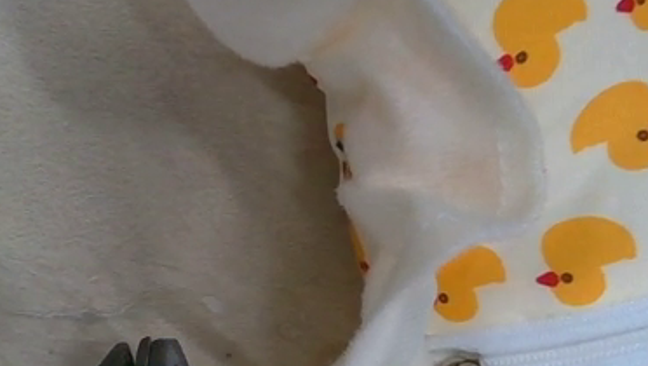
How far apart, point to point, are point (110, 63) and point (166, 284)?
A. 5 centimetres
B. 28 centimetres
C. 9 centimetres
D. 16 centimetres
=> A
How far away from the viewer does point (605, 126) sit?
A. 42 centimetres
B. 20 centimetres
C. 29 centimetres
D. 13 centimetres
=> D
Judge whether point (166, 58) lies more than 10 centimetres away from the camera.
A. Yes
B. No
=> A
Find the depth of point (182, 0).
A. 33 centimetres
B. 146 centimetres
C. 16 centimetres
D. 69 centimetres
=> C
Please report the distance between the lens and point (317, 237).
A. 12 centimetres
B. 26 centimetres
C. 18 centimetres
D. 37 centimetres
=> C
